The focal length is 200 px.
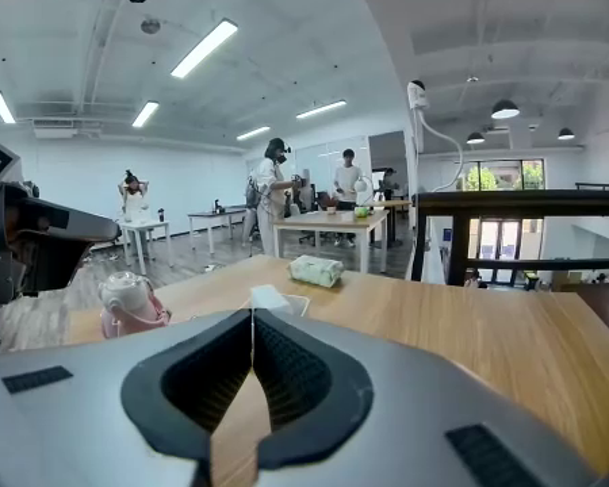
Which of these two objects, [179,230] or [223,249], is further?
[179,230]

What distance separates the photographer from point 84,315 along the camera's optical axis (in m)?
0.349

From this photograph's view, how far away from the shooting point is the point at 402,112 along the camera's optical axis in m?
4.047

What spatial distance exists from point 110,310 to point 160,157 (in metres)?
5.698

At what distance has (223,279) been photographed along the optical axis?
694 mm

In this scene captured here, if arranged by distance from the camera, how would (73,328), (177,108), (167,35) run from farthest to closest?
(177,108)
(167,35)
(73,328)

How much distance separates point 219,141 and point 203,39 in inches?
175.14

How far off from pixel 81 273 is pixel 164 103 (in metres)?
4.224

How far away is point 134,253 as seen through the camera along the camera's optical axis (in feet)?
10.213

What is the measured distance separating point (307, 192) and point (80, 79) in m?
4.852

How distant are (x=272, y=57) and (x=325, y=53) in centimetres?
103.5

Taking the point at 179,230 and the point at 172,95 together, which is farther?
the point at 179,230

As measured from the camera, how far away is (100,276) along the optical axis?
2.209 m

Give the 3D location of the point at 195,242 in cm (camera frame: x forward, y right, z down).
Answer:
(447.9, -258.9, 3.6)

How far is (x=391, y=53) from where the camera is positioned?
1279 millimetres

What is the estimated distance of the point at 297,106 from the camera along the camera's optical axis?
16.239ft

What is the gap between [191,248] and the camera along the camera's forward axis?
397.2 cm

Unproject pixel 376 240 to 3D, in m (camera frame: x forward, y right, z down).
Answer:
(4.185, 1.454, -0.049)

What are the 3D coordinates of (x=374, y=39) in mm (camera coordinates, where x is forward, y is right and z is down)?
(2694, 1512, -3531)

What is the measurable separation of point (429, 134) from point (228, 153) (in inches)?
219.64

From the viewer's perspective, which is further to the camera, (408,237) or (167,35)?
(408,237)

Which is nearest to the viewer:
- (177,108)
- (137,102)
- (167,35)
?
(167,35)

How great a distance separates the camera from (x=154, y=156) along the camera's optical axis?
4.053 m
